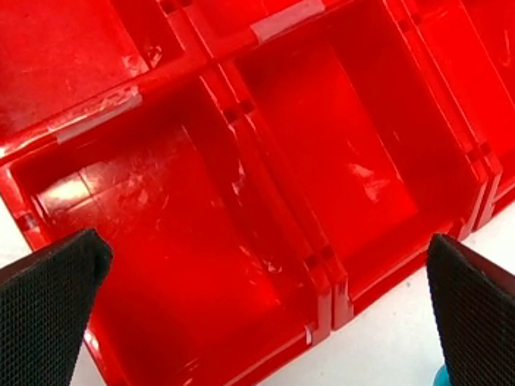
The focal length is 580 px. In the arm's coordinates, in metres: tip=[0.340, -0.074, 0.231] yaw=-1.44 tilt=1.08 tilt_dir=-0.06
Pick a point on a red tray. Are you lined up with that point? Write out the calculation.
Red tray: pixel (115, 37)
Where the gripper would land if lowered vertically: (159, 256)
Offset right in the picture ≈ -0.035 m
Offset up in the picture ≈ 0.134 m
Picture right, in the arm's axes = (cos(yaw), sin(yaw)) = (cos(-1.44), sin(-1.44)) = (0.130, -0.991)
Picture up, in the arm's axes = (-sin(yaw), cos(yaw)) = (0.991, 0.130)
Move = offset right × picture right + offset up × picture up = -0.035 × (0.130, -0.991) + 0.134 × (0.991, 0.130) = (0.128, 0.052) m
Goal = tip + move = (0.340, -0.074) + (0.128, 0.052) = (0.468, -0.022) m
Length of the move = √(0.128² + 0.052²) = 0.138 m
Lined up (within 0.02 m)? 0.138 ≥ 0.02, so no
